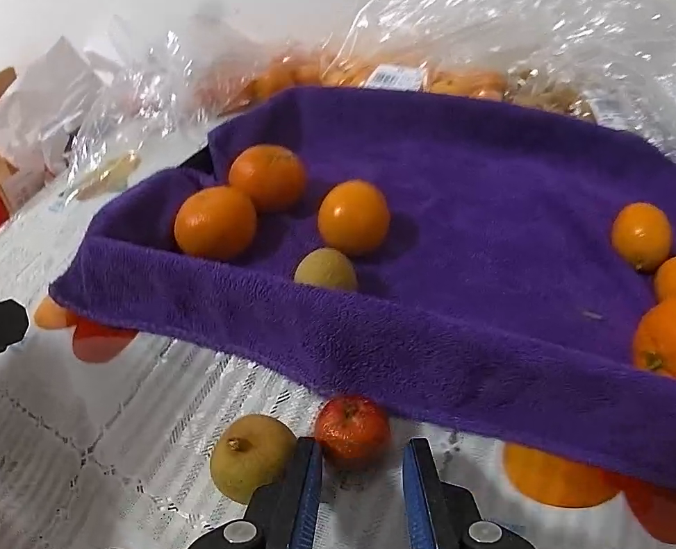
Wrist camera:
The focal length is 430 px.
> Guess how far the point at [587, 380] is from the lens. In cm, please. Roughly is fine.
Around 10 centimeters.
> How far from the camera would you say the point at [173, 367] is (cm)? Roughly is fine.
About 17 centimeters.
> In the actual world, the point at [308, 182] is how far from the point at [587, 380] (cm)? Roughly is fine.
Roughly 20 centimeters in a straight line.
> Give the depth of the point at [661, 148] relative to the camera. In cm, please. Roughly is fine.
Close to 21 centimeters.
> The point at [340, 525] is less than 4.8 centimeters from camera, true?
No
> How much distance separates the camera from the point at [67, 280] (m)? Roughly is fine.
I'd estimate 0.20 meters.
